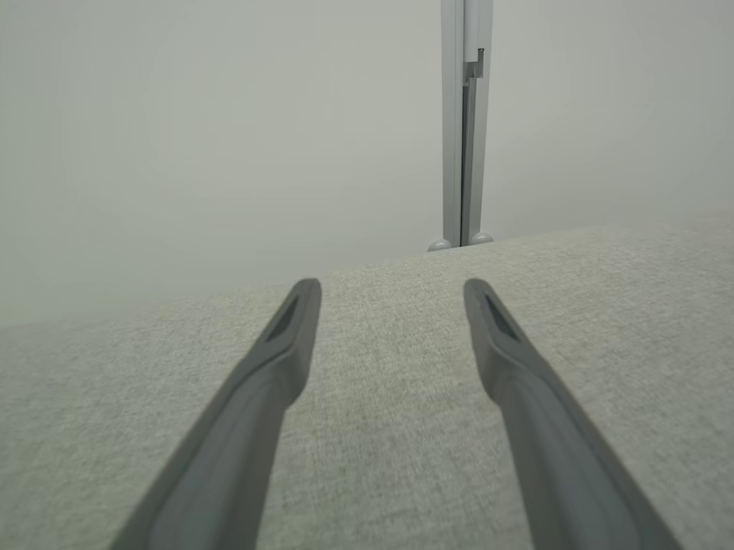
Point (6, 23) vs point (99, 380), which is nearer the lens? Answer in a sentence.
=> In the comparison between point (6, 23) and point (99, 380), the closer to the camera is point (99, 380).
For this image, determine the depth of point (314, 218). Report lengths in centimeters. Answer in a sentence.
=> Point (314, 218) appears at a camera distance of 53 cm.
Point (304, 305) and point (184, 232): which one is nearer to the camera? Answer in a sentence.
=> Of point (304, 305) and point (184, 232), the lower depth value goes to point (304, 305).
